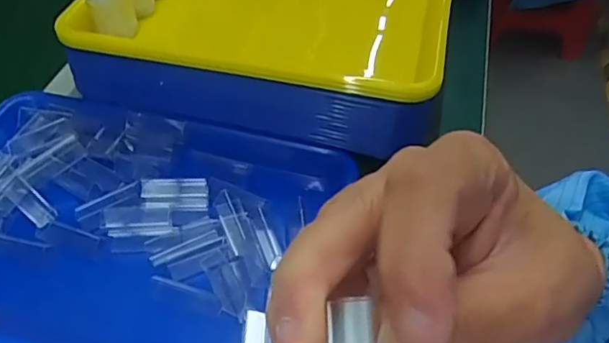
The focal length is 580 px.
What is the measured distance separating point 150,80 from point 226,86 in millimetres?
69

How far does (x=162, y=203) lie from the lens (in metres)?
0.463

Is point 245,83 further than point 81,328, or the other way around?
point 245,83

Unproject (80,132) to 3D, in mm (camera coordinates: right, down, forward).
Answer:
(-196, -34, 504)

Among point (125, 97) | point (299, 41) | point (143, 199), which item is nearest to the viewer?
point (143, 199)

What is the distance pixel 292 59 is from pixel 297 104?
35.6cm

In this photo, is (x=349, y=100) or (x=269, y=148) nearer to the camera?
(x=349, y=100)

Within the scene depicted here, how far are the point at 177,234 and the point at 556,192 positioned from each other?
0.904ft

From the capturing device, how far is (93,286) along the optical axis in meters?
0.416

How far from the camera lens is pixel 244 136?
20.41 inches

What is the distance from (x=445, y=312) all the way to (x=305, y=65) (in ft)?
2.384

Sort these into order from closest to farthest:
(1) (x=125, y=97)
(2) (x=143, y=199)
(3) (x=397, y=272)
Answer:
(3) (x=397, y=272)
(2) (x=143, y=199)
(1) (x=125, y=97)

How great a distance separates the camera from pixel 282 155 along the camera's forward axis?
0.526m

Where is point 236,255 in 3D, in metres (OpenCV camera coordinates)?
(-0.052, 0.064, 0.433)

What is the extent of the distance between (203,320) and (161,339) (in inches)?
1.24

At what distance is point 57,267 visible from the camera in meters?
0.425

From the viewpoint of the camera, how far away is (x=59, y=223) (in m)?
0.449

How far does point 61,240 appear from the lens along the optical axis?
17.22 inches

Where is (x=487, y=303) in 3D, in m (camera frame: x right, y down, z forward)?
(0.050, 0.037, 0.159)

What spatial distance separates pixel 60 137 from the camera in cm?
49.0

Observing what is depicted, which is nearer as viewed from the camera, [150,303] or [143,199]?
[150,303]

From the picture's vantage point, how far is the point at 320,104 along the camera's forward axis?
0.482m

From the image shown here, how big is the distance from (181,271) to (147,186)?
85 millimetres
